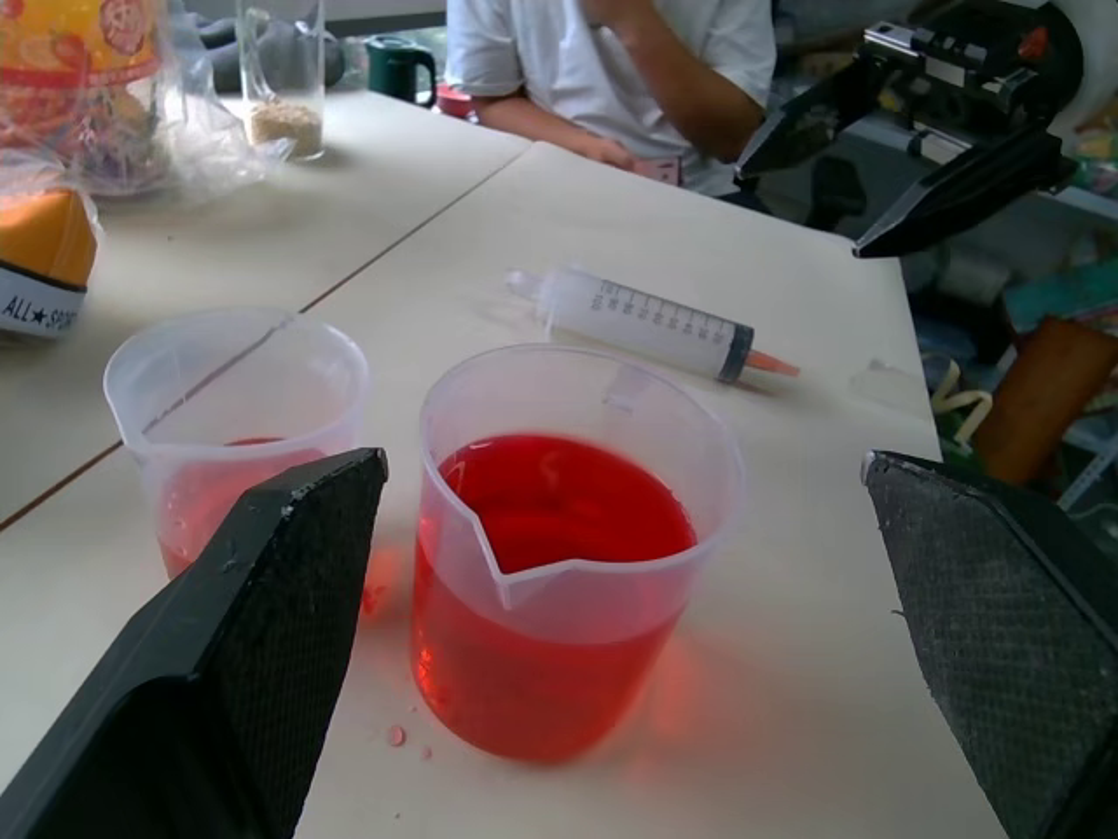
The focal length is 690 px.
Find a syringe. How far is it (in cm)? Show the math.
Pixel: (650, 322)
Endpoints: (509, 287), (788, 364)
Size in pixels = √((788 - 509)² + (364 - 287)²) = 289 px
Actual size ≈ 18.5 cm
Distance from the camera = focal length · actual size / size in pixels = 690 · 18.5 / 289 = 44.2 cm
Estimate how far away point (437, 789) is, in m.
0.210
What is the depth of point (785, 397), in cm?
42.7
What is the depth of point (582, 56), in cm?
95.4
